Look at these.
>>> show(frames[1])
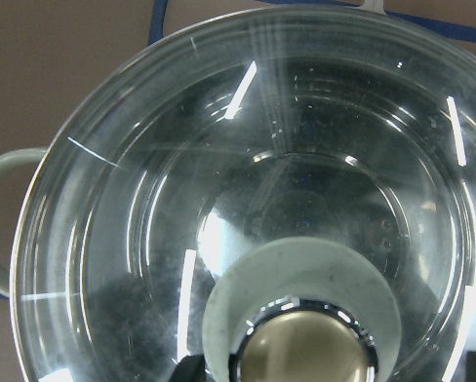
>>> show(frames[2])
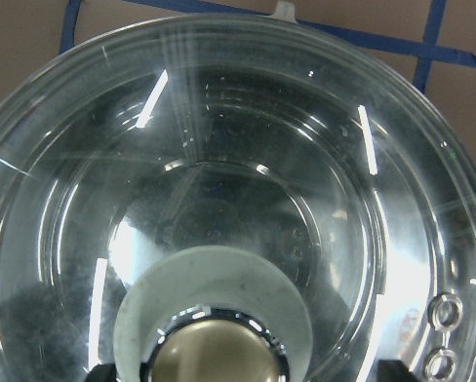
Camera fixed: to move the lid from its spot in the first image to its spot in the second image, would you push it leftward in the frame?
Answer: yes
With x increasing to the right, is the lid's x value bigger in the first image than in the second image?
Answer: yes
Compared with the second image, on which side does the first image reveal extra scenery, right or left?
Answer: left
